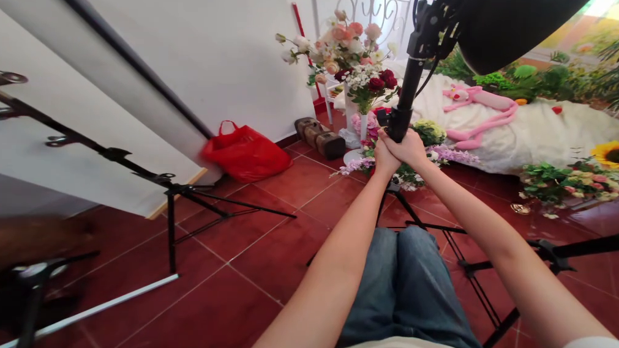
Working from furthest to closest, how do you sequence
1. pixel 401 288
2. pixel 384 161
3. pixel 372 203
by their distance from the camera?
pixel 401 288, pixel 384 161, pixel 372 203

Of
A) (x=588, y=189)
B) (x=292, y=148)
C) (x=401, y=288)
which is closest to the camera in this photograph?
(x=401, y=288)

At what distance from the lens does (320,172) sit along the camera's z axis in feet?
5.43

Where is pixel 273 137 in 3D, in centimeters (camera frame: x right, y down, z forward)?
(-26.9, -40.4, 186.6)

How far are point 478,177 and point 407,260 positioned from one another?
1.42 m

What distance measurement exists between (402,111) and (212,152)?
4.449 feet

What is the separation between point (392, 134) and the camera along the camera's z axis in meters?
0.35

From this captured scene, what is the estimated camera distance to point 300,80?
1.45m

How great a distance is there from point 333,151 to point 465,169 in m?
1.14

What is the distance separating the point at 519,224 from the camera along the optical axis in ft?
3.35

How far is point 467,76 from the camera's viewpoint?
1645 millimetres

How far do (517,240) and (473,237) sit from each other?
56 millimetres

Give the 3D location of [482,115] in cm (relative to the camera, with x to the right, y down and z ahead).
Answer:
(131.1, -62.8, 116.6)

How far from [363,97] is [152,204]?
3.628ft

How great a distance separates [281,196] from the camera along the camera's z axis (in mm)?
1486

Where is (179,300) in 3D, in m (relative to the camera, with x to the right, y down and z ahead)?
(-0.507, 0.713, 1.135)

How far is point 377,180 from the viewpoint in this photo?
0.35 meters

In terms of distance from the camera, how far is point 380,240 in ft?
1.84

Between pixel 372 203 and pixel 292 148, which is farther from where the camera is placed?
pixel 292 148

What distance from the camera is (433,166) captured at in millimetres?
306

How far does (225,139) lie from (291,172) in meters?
0.49

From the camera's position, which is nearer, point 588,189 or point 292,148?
point 588,189
